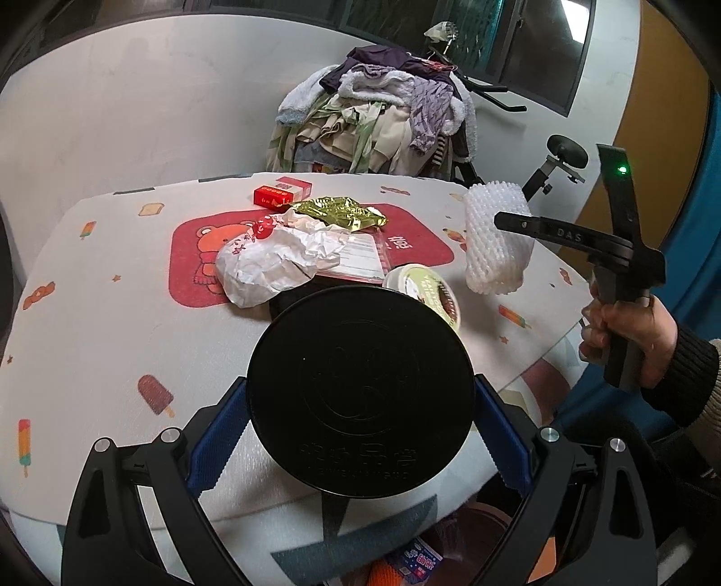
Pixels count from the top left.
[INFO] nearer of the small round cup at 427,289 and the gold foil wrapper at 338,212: the small round cup
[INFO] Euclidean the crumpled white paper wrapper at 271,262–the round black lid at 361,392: 15.8cm
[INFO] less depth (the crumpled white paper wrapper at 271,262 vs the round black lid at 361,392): the round black lid
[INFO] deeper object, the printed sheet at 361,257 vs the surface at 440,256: the surface at 440,256
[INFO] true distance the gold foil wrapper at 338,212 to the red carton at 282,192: 9.8cm
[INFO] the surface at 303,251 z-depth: 22.6cm
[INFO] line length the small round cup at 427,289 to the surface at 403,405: 17.0cm
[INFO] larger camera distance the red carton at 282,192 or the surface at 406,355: the red carton at 282,192
